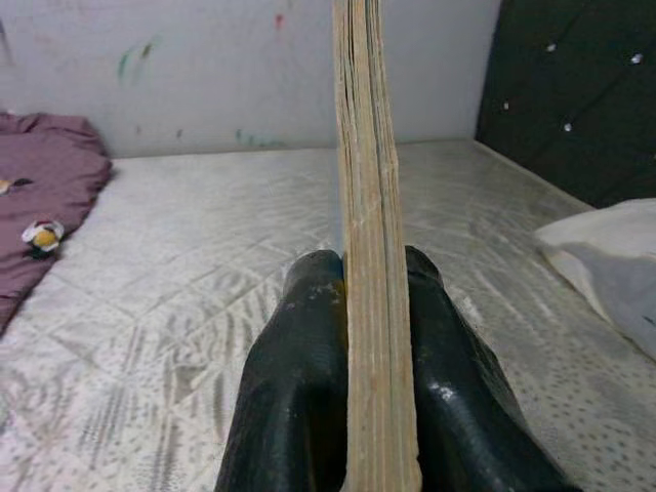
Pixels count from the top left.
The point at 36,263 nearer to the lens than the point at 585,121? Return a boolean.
true
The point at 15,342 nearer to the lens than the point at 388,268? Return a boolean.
false
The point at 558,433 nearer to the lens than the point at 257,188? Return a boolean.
true
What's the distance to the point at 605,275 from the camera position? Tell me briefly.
The depth of the point at 605,275 is 70.6 cm.
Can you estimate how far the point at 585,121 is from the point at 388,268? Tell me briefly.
The Euclidean distance from the point at 388,268 to the point at 585,121 measures 120.4 cm.
